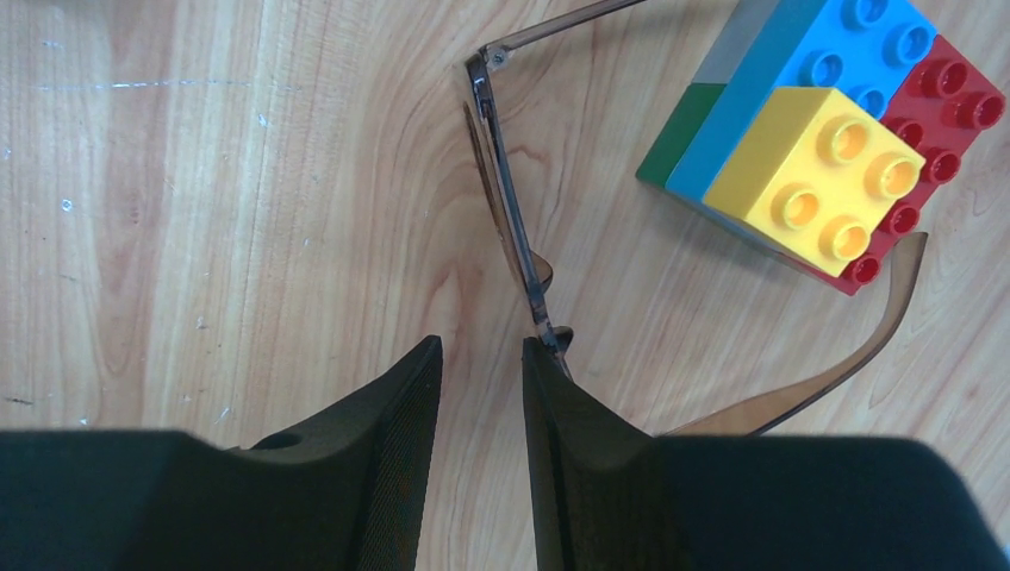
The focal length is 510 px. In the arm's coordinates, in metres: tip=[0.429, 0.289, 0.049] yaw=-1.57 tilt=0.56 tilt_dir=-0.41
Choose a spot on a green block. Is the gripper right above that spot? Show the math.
Green block: at (703, 94)
Going straight down, the gripper lands at: (465, 317)
Gap right in the image ≈ 0.068 m
Gap up in the image ≈ 0.070 m
Image right, in the arm's axes = (cos(yaw), sin(yaw)) = (cos(-1.57), sin(-1.57)) = (0.001, -1.000)
Image up, in the arm's axes = (-sin(yaw), cos(yaw)) = (1.000, 0.001)
Move = gap right × image right + gap up × image up = 0.068 × (0.001, -1.000) + 0.070 × (1.000, 0.001) = (0.070, -0.068) m
Target = tip + move = (0.429, 0.289) + (0.070, -0.068) = (0.499, 0.221) m
Length of the move = √(0.070² + (-0.068)²) = 0.098 m
Lined up (within 0.02 m)? 0.098 ≥ 0.02, so no
